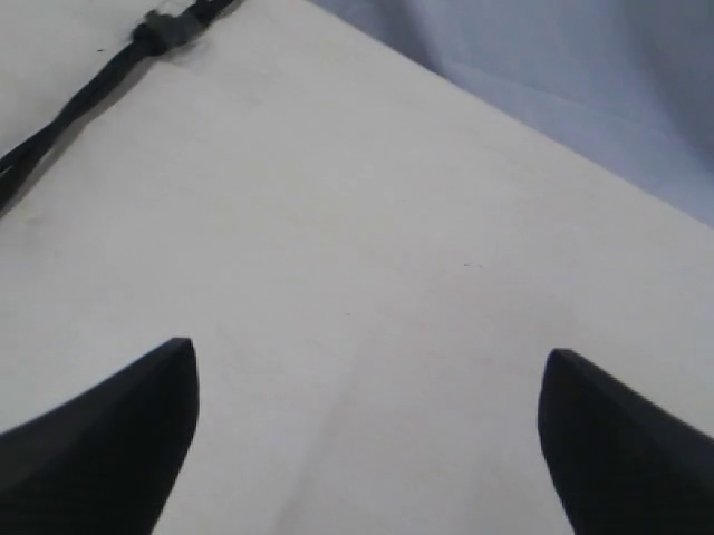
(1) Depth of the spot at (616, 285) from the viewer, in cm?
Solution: 40.2 cm
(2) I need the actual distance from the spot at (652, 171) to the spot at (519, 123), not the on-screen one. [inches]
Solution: 10.7 in
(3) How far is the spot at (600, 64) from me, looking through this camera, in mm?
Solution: 642 mm
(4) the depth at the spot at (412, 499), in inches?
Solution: 11.7 in
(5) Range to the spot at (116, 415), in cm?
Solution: 8.5 cm
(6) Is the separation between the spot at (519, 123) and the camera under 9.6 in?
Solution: nope
